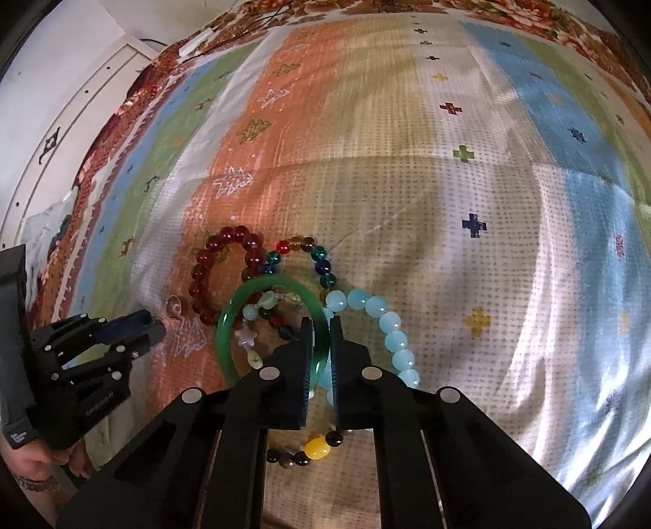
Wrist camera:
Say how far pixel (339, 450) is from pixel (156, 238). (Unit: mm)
241
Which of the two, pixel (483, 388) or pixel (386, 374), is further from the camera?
pixel (483, 388)
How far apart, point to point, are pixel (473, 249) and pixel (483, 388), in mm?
78
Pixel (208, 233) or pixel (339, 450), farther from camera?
pixel (208, 233)
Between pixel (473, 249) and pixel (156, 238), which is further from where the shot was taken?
pixel (156, 238)
